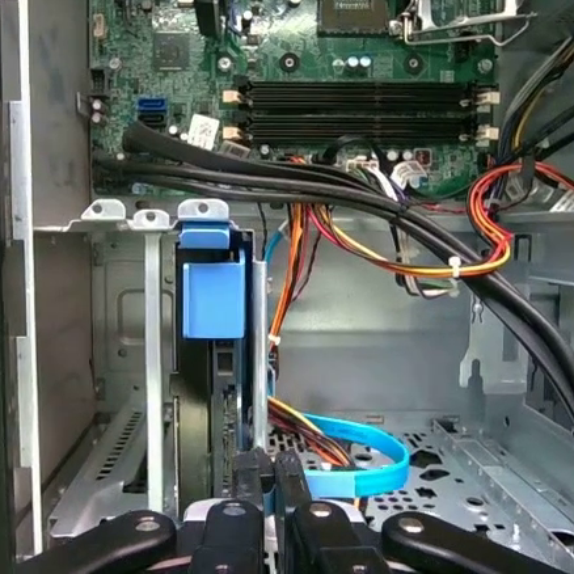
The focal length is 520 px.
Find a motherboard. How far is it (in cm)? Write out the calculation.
Location: (278, 55)
Edges: (91, 70), (494, 70)
Span in the image = 494 − 91 = 403 px
True span ≈ 24.2 cm
Depth = focal length × true span / span in the image = 520 × 24.2 / 403 = 31.2 cm
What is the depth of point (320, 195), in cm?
25.5
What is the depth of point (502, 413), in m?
0.31
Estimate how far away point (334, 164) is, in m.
0.31
